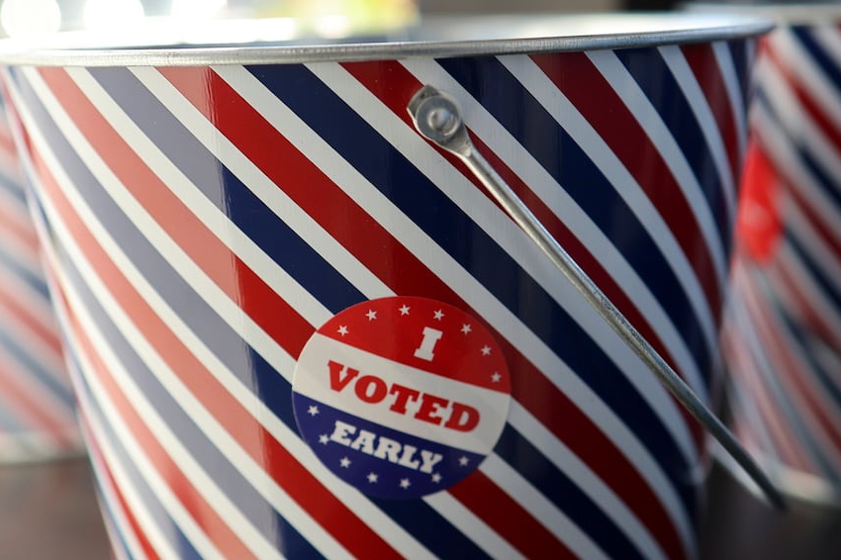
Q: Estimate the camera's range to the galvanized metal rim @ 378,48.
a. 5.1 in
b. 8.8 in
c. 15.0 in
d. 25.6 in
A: c.
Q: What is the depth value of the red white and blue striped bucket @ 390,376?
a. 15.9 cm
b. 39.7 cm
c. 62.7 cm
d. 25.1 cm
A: b.
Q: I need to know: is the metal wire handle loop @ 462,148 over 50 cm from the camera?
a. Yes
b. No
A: b.
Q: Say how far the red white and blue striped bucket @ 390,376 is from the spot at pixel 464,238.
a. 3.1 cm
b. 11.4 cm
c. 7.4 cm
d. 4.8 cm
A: a.
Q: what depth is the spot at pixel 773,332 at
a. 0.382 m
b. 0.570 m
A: b.
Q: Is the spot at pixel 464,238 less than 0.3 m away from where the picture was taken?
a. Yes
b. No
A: b.
